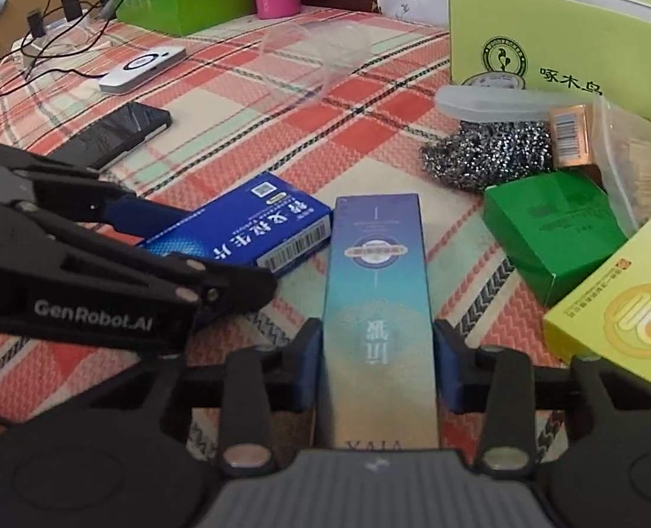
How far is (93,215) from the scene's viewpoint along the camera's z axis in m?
0.19

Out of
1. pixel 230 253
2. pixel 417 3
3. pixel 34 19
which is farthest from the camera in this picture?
pixel 34 19

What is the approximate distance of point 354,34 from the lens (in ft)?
1.37

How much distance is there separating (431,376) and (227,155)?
22.0 cm

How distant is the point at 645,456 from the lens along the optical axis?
4.8 cm

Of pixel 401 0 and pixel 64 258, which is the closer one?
pixel 64 258

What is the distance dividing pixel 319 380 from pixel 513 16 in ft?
0.85

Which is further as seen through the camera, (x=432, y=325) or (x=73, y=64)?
(x=73, y=64)

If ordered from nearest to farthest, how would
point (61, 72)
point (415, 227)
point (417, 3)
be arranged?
1. point (415, 227)
2. point (417, 3)
3. point (61, 72)

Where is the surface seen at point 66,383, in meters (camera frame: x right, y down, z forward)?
(-0.118, 0.056, 0.170)

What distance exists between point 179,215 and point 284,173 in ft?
0.25

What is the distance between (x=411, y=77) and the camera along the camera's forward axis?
0.33 m

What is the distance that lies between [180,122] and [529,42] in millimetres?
270

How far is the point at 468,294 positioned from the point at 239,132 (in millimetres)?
205

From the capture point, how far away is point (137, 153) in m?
0.31

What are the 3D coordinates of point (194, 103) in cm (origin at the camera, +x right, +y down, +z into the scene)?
(-11.6, -13.4, 35.0)

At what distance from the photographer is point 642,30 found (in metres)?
0.18

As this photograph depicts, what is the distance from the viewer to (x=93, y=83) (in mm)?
436

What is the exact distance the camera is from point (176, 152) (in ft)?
0.98

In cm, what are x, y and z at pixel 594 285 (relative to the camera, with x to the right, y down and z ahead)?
(10.1, 1.0, 14.5)

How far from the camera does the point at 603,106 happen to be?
176mm

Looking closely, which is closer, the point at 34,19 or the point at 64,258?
the point at 64,258

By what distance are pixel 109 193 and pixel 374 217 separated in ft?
0.41
